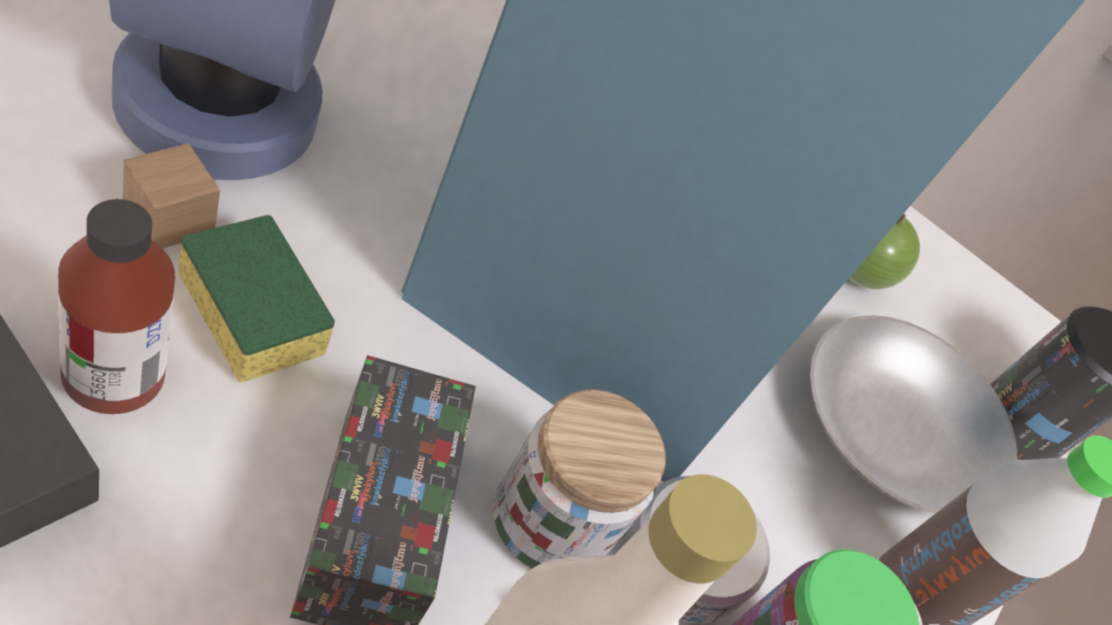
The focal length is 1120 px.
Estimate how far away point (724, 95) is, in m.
0.53
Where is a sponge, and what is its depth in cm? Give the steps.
Pixel: (254, 297)
Endpoints: (219, 228), (294, 365)
Apparent size = √((294 - 219)² + (365 - 228)²) = 156 px
Real size ≈ 9.7 cm
Distance = focal length × real size / apparent size = 1120 × 9.7 / 156 = 69.6 cm
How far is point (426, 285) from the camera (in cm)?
72.2
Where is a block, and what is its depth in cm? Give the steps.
Pixel: (172, 193)
Endpoints: (144, 154), (196, 232)
Apparent size = √((196 - 144)² + (232 - 154)²) = 94 px
Real size ≈ 5.6 cm
Distance = focal length × real size / apparent size = 1120 × 5.6 / 94 = 66.7 cm
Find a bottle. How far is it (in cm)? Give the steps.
Pixel: (1002, 534)
Endpoints: (979, 479), (1048, 577)
Apparent size = √((1048 - 979)² + (577 - 479)²) = 120 px
Real size ≈ 6.3 cm
Distance = focal length × real size / apparent size = 1120 × 6.3 / 120 = 58.8 cm
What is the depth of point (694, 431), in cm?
68.1
